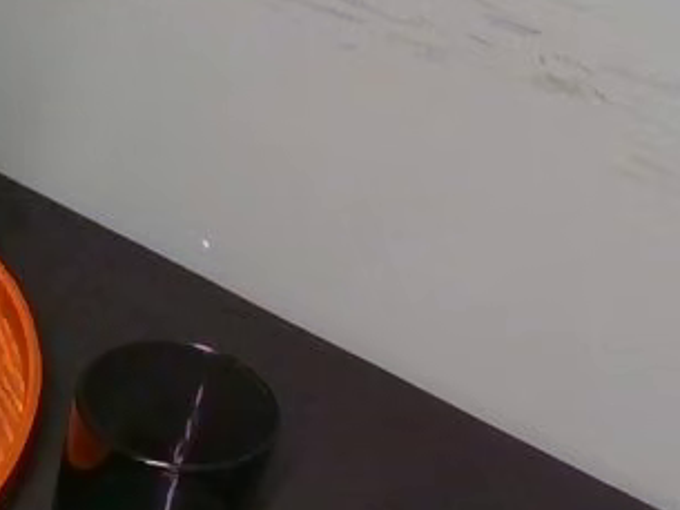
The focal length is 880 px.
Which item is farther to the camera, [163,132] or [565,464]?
[163,132]

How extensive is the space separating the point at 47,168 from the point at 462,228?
24.3 centimetres

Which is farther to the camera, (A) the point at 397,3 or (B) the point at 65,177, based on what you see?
(B) the point at 65,177

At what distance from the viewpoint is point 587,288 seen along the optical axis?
40.8cm

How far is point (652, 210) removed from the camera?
384 millimetres

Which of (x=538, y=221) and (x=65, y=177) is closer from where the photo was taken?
(x=538, y=221)

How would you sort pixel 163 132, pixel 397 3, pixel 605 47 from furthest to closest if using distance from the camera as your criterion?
pixel 163 132
pixel 397 3
pixel 605 47

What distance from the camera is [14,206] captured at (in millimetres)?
506

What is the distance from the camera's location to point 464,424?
43.0cm

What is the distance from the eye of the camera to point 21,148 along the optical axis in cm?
52.6

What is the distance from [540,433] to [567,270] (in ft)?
0.293

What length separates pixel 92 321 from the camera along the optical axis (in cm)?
42.5

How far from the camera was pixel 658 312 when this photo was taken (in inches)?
15.58

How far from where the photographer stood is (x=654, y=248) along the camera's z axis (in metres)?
0.389

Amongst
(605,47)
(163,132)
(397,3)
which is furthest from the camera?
(163,132)

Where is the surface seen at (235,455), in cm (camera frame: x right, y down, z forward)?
(-3.6, 7.2, 31.8)

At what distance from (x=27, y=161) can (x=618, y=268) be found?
334 mm

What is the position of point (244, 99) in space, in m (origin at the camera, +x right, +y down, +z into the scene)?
(-0.046, -0.078, 0.457)

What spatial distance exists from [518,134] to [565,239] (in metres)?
0.054

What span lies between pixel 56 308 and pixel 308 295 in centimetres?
12.2

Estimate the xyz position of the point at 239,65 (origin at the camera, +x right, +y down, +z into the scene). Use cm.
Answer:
(-4.8, -9.4, 45.2)

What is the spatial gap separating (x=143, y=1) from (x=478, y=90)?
0.589 ft

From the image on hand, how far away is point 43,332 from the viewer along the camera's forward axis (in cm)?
40.5
